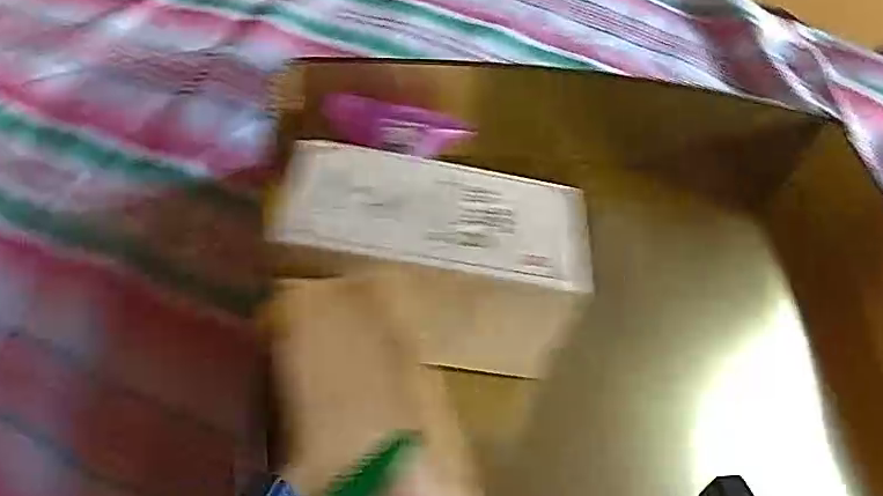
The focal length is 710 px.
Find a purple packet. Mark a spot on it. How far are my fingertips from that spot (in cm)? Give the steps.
Where the fingertips would meet: pixel (496, 478), depth ≈ 13.1 cm
Purple packet: pixel (354, 119), depth ≈ 28.6 cm
Forward = object depth − fingertip depth = 28.6 − 13.1 = 15.5 cm
Right of the fingertips ≈ -5.9 cm
Down from the fingertips ≈ -10.7 cm
Distance = √(forward² + right² + down²) = √(15.5² + (-5.9)² + (-10.7)²) = 19.7 cm
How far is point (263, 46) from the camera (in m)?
0.360
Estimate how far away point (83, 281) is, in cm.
24.9
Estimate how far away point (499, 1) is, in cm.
43.7
